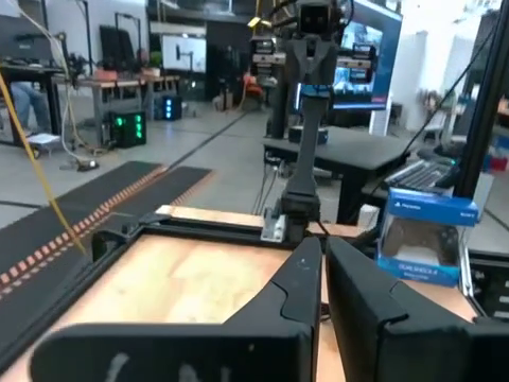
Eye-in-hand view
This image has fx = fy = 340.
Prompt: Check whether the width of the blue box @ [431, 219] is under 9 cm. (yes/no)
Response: No

